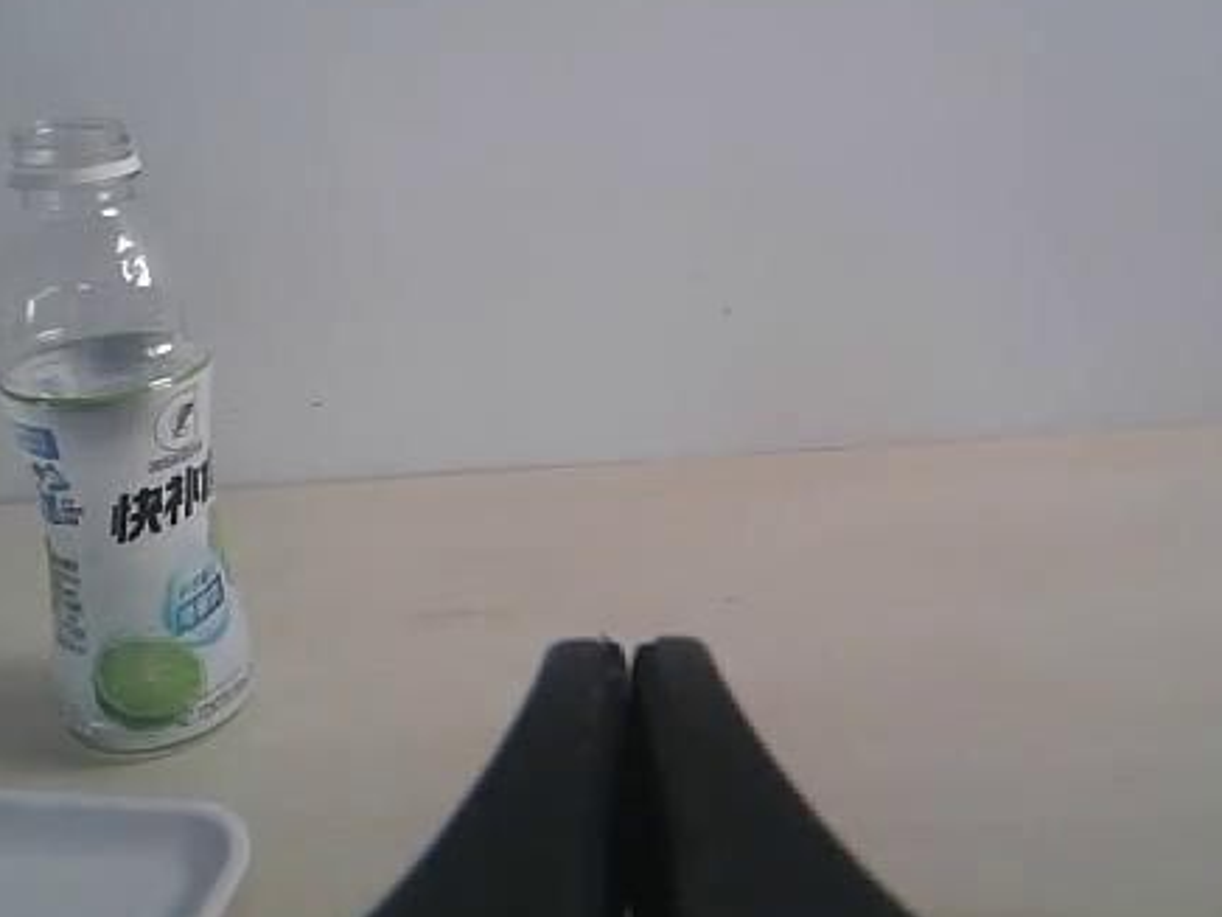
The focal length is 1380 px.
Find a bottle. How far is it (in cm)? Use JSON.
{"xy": [119, 494], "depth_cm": 47.7}
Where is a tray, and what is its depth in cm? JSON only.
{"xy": [144, 862], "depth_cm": 46.0}
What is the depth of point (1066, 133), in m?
0.674
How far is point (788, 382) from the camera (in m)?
0.723
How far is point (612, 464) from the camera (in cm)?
73.2
